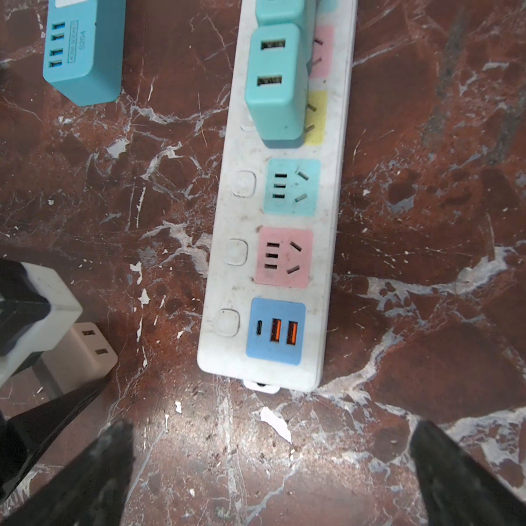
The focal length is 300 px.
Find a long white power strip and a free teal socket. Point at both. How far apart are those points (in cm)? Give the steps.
Long white power strip: at (267, 298), depth ≈ 18.3 cm
Free teal socket: at (293, 176), depth ≈ 18.7 cm
Offset in the image plane ≈ 7.4 cm
Depth offset = 18.7 - 18.3 = 0.4 cm
Distance = √(offset in the image plane² + depth offset²) = √(7.4² + 0.4²) = 7.4 cm
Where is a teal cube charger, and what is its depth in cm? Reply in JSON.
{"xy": [85, 26], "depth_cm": 23.7}
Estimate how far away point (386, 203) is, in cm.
20.1
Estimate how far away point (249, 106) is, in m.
0.152
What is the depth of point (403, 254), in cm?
19.6
